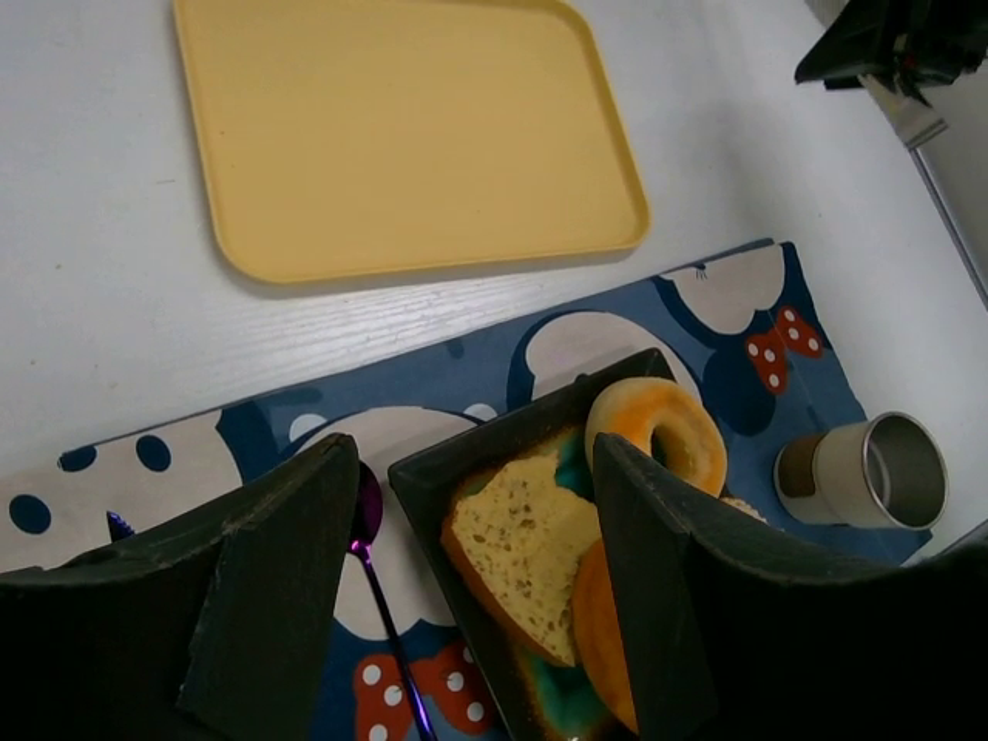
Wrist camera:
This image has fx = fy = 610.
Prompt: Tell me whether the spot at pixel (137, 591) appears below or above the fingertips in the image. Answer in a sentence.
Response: The spot at pixel (137, 591) appears below the fingertips in the image.

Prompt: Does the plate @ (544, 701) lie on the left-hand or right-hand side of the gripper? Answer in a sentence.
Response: To grasp the plate @ (544, 701), the jaws have to slide right.

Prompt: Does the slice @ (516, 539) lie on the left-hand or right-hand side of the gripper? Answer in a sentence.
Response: To grasp the slice @ (516, 539), the jaws have to slide right.

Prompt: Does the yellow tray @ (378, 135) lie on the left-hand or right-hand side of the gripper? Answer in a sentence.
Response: To grasp the yellow tray, the jaws have to slide left.

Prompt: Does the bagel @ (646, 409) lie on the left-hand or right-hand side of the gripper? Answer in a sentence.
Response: To grasp the bagel @ (646, 409), the jaws have to slide right.

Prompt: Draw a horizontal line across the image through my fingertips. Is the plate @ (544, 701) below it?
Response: Yes.

